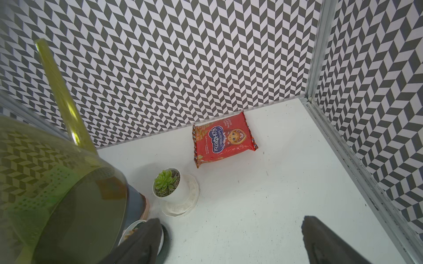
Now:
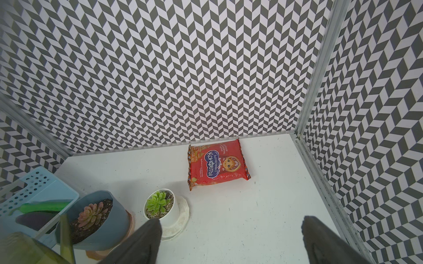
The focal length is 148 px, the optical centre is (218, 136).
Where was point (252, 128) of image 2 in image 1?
[257, 98]
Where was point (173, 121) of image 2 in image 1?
[174, 103]
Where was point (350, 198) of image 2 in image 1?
[373, 156]
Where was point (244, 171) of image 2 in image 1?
[250, 142]
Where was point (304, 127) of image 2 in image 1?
[315, 88]
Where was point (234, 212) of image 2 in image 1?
[243, 184]
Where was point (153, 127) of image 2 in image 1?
[156, 112]
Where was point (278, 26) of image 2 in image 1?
out of view
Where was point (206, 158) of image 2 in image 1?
[210, 135]
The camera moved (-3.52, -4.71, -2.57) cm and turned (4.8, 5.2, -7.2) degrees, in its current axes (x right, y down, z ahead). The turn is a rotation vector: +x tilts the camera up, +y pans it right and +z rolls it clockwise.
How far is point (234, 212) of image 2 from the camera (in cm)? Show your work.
Same point in image 1: (243, 184)
Lens distortion: small, but non-square pixels can throw off triangulation
Estimated depth ≈ 50.1 cm
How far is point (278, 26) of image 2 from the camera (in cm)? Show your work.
Same point in image 1: out of view, so can't triangulate
Estimated depth ≈ 44.6 cm
